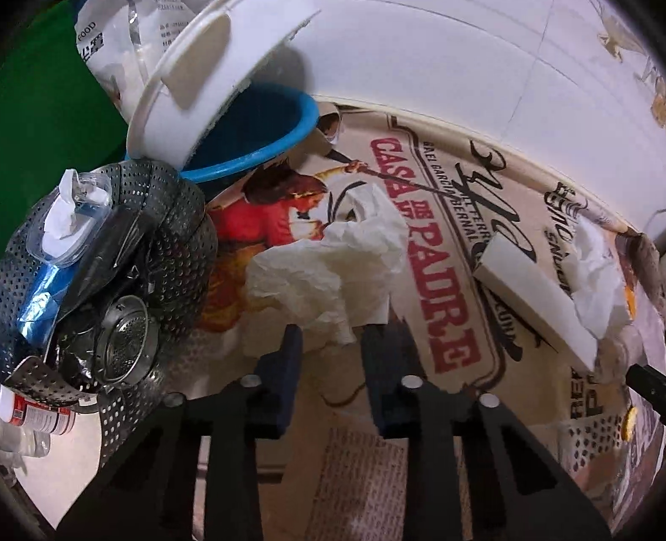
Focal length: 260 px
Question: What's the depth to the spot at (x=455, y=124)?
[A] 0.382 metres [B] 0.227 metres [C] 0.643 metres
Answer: [B] 0.227 metres

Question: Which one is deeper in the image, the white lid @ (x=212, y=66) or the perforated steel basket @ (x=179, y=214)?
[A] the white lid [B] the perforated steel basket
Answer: [B] the perforated steel basket

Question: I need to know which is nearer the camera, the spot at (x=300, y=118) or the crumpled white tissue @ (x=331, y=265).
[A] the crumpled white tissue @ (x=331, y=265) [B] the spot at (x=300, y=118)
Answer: [A] the crumpled white tissue @ (x=331, y=265)

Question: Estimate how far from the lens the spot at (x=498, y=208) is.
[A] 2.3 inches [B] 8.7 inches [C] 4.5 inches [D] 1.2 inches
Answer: [B] 8.7 inches

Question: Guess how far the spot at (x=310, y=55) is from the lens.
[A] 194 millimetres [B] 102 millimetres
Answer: [A] 194 millimetres

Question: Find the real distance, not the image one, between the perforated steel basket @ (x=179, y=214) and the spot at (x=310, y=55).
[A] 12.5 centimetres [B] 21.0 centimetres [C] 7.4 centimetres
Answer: [B] 21.0 centimetres

